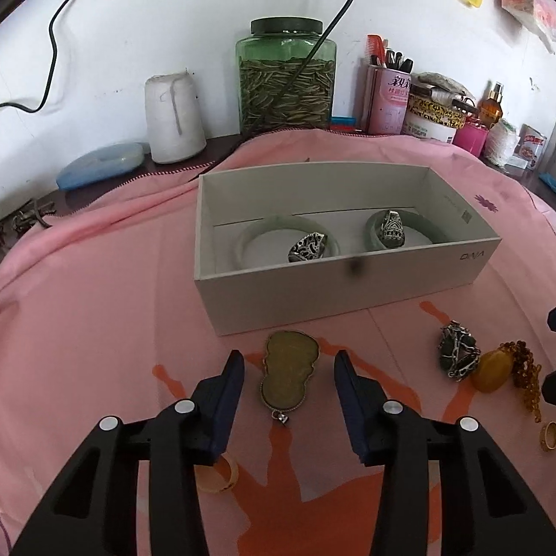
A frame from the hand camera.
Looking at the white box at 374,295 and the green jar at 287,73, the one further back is the green jar.
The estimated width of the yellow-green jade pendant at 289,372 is 1in.
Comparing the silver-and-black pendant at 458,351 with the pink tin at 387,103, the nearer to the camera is the silver-and-black pendant.
